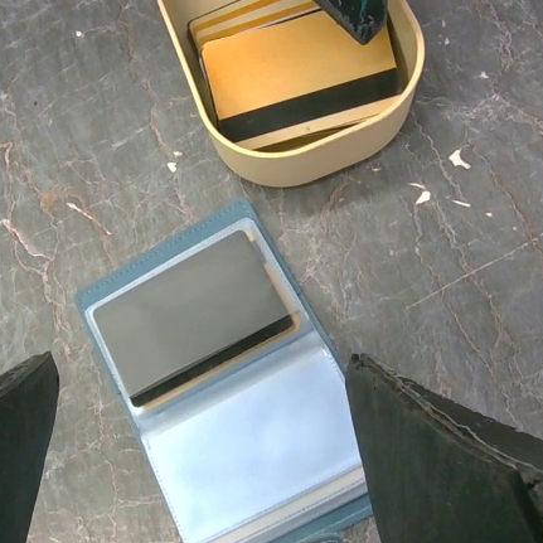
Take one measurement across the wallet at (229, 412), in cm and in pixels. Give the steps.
Physical size ≈ 9.6 cm
Edges: (145, 451), (338, 364)
Apparent size = √((338 - 145)² + (451 - 364)²) = 212 px
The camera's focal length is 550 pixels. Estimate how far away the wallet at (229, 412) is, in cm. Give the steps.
Distance = focal length × physical size / apparent size = 550 × 9.6 / 212 = 24.9 cm
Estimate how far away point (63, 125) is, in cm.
31.4
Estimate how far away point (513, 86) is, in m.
0.263
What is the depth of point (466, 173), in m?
0.259
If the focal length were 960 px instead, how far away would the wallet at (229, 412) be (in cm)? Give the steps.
Distance = focal length × physical size / apparent size = 960 × 9.6 / 212 = 43.5 cm
